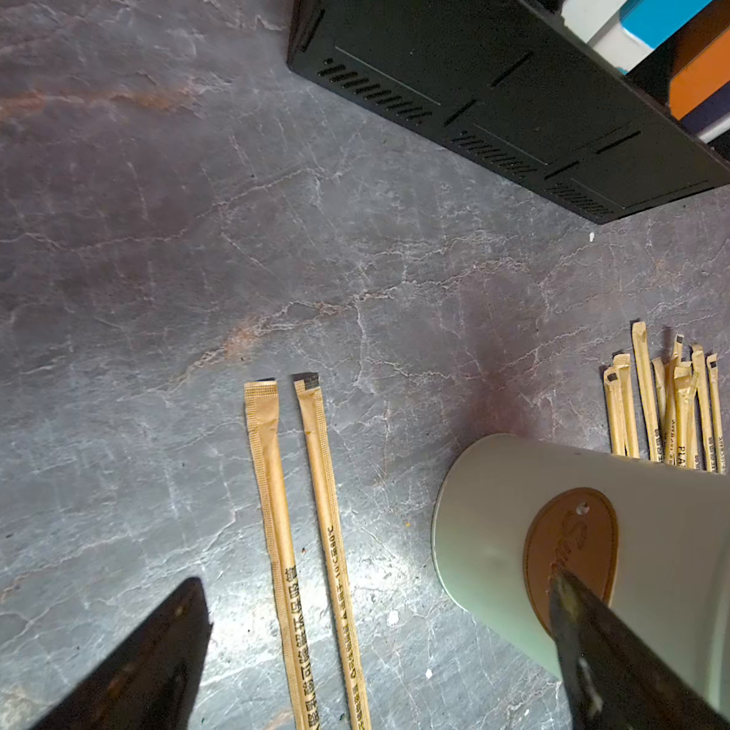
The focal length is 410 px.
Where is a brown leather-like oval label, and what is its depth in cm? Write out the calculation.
Position in the image: (571, 538)
Edges: (524, 561), (616, 561)
Span in pixels = 616 - 524 = 92 px
Physical span ≈ 3.8 cm
Distance = focal length × physical span / span in pixels = 410 × 3.8 / 92 = 16.9 cm
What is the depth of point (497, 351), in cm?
26.6
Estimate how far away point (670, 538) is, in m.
0.144
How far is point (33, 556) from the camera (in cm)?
15.0
